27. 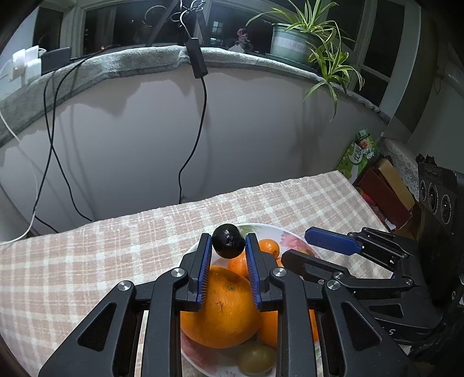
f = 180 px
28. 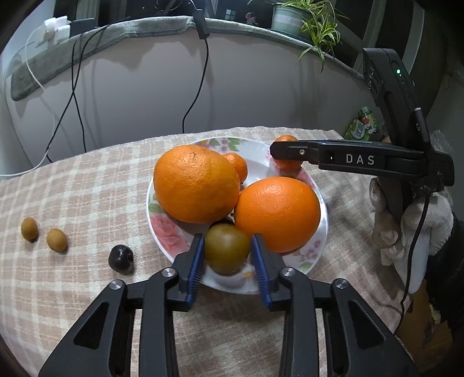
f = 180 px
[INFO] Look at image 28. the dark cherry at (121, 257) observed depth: 12 cm
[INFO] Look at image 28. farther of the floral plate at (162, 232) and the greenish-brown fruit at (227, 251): The floral plate
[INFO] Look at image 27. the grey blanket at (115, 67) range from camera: 17 cm
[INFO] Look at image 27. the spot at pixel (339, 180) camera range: 36 cm
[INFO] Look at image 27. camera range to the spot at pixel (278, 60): 34 cm
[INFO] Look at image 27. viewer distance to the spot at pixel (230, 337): 9 cm
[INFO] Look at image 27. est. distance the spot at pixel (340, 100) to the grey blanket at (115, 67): 59 cm
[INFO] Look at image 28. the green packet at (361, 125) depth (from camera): 58 cm
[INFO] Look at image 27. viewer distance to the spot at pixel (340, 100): 43 cm
